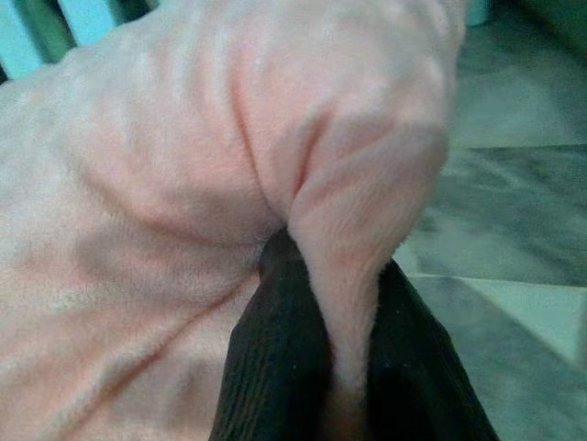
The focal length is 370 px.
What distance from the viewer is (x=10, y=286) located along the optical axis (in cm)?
9.4

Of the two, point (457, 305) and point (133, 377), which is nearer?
point (133, 377)

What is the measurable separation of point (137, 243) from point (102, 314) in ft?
0.062

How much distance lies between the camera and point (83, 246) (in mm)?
93

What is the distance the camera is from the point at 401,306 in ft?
0.197

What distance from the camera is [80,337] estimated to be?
0.087 meters

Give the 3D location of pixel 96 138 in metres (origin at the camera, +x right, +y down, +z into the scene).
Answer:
(-0.057, -0.023, 0.106)

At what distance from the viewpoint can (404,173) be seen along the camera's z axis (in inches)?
2.74

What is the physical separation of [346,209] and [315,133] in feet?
0.075

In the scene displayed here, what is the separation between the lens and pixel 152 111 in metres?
0.102

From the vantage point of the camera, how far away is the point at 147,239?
0.096m

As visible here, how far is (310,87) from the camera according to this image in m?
0.085

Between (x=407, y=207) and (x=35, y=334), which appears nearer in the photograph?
(x=407, y=207)

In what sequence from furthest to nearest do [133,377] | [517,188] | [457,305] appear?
[517,188]
[457,305]
[133,377]

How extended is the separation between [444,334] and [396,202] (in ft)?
0.077

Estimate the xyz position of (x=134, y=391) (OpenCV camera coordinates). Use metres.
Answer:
(-0.037, 0.039, 0.085)

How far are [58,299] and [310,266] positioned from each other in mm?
66

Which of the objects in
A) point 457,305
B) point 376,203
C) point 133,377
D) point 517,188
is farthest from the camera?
point 517,188

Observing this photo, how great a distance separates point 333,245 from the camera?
2.50 inches

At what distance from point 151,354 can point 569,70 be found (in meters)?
1.059

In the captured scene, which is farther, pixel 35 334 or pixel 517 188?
pixel 517 188

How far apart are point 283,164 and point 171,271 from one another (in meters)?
0.040

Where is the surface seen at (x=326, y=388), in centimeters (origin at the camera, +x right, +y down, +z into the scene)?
(0.5, 2.6, 5.7)
